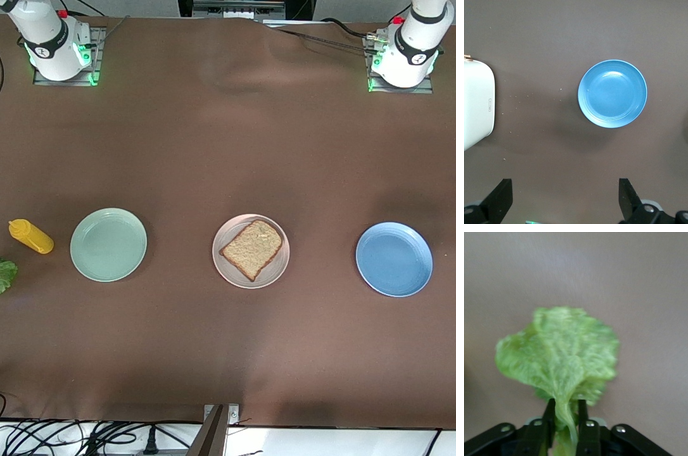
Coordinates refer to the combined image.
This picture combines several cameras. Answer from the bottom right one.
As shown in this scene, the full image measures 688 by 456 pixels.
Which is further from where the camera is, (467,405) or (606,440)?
(467,405)

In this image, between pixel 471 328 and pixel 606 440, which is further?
pixel 471 328

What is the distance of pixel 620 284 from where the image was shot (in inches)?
6.17

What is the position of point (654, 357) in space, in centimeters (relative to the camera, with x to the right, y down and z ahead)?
(6.9, 1.2, 15.5)

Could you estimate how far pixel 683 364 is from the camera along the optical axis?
152 millimetres

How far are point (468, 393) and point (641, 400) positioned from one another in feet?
0.57

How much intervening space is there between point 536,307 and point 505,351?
52 millimetres

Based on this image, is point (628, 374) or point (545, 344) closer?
point (545, 344)

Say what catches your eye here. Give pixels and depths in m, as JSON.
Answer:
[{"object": "leaf", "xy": [558, 355], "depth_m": 0.136}]

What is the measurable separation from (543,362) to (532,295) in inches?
2.75

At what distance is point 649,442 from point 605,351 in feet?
0.23

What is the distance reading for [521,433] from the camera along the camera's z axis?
0.375 feet

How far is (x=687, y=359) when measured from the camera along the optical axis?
15.1 cm

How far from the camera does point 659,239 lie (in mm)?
150

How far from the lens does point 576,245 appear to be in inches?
6.33

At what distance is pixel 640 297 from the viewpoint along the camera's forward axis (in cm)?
15.5

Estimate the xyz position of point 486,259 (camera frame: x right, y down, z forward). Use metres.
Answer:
(-0.087, -0.082, 0.176)

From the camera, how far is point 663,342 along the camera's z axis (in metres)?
0.15
